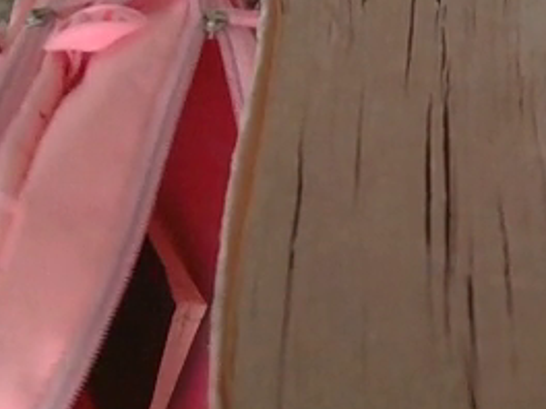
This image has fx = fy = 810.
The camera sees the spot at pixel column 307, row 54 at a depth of 6.6 centimeters.
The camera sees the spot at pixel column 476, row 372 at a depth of 5.3 centimeters.
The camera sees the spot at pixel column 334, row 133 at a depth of 6.3 centimeters.
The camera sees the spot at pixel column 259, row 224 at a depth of 6.0 centimeters.
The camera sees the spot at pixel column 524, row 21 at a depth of 6.5 centimeters.
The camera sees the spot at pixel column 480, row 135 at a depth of 6.2 centimeters.
